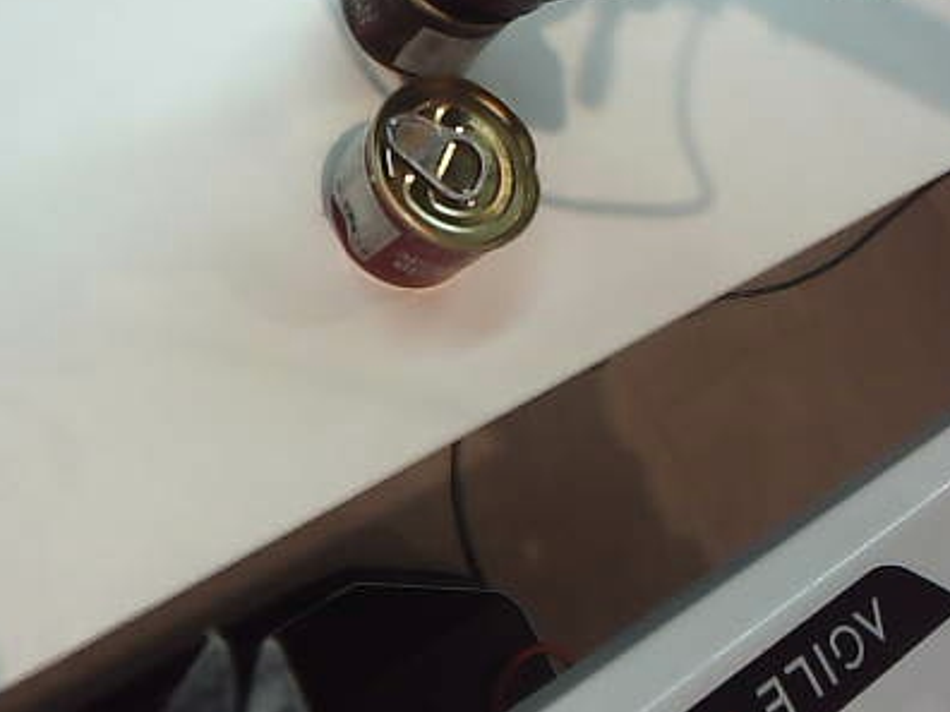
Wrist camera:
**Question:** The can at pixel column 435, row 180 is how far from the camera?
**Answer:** 302mm

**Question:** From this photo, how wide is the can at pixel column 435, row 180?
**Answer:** 63mm

